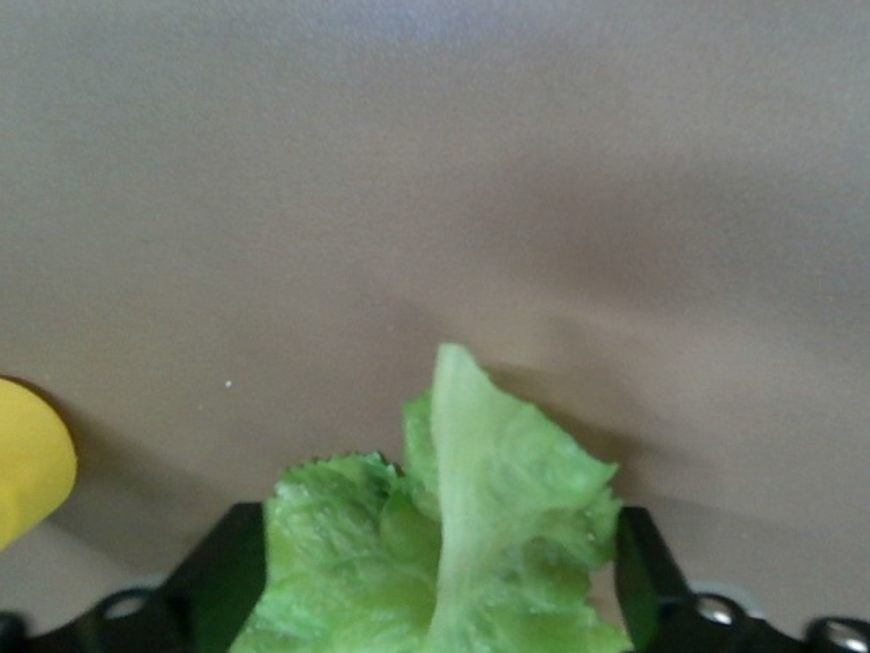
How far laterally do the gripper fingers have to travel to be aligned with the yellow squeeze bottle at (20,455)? left by 12 cm
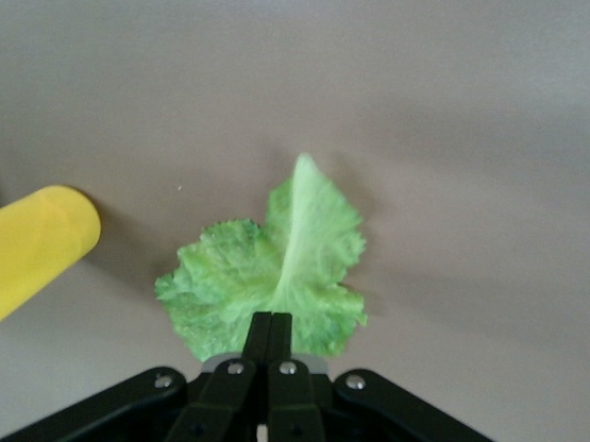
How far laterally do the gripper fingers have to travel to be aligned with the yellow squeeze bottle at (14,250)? left by 13 cm
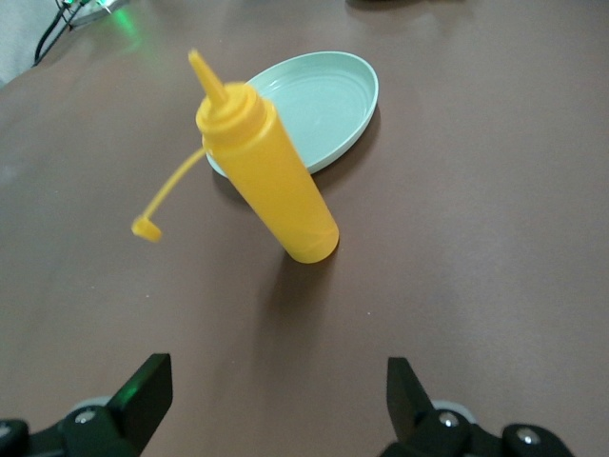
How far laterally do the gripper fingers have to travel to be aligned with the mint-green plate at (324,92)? right by 3 cm
